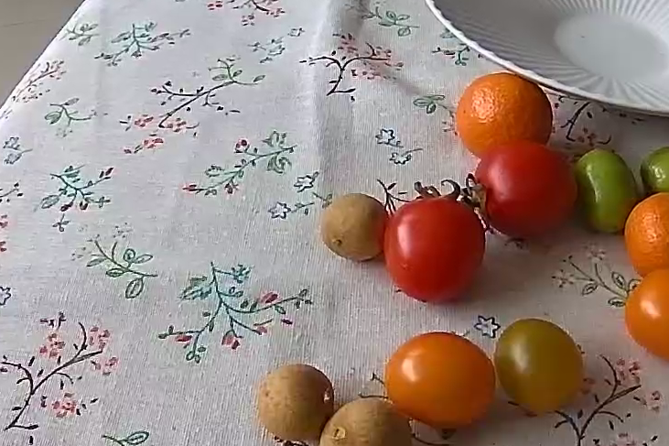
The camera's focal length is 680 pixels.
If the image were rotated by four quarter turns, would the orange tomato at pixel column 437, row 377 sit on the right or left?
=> right
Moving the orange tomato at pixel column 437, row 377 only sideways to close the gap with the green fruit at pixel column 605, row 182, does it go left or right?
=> right
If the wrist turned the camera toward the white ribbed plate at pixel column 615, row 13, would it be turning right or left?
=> right
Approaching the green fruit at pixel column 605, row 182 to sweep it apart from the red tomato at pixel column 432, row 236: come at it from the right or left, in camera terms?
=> left
